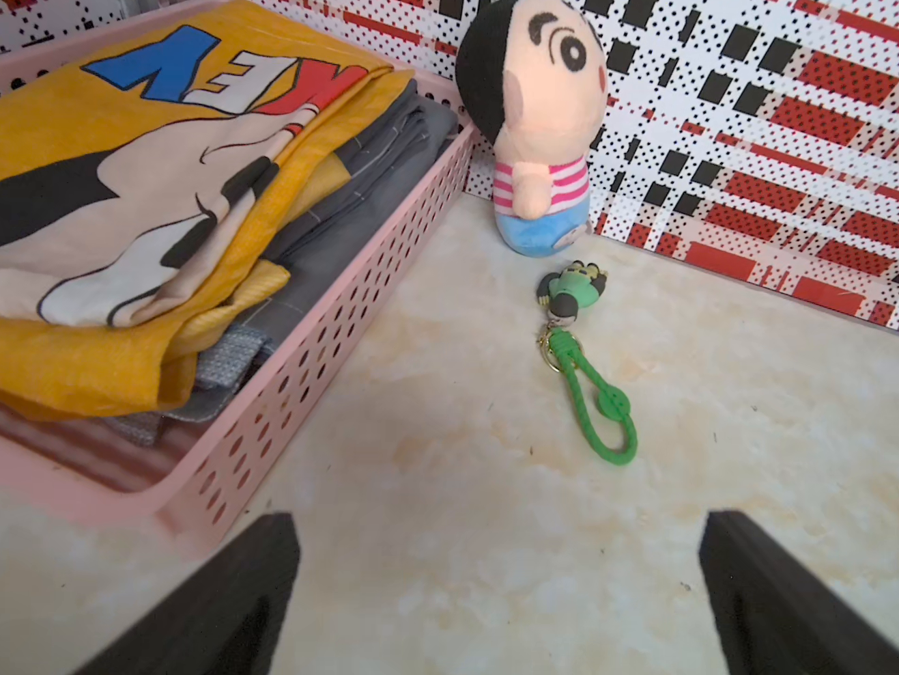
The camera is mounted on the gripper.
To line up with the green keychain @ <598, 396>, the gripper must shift right.
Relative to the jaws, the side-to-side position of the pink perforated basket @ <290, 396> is 9.9 cm left.
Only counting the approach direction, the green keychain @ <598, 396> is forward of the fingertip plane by 17.2 cm.
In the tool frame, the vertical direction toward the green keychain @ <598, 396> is down.
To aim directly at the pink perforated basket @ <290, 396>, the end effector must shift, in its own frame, down.
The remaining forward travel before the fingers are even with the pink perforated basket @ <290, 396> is 11.0 cm.
